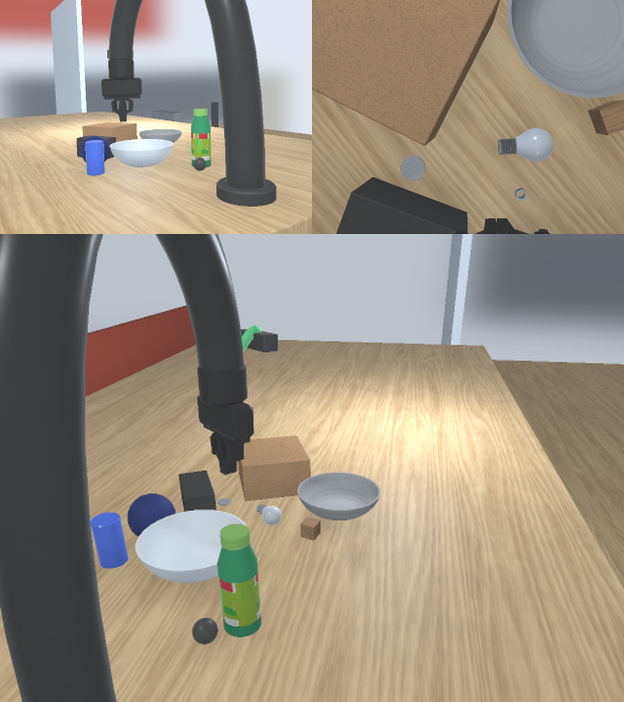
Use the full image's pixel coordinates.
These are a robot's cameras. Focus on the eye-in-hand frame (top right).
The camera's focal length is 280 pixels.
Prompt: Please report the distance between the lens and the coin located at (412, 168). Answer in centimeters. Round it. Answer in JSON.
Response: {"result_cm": 25}

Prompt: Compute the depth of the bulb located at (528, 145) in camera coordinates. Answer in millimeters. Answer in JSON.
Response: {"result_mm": 225}

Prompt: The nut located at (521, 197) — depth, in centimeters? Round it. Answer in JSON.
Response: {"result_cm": 25}

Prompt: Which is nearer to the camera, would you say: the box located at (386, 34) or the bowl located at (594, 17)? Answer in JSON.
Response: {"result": "box"}

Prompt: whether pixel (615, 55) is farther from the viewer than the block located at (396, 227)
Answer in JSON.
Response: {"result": true}

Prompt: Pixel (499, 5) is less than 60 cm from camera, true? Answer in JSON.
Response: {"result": true}

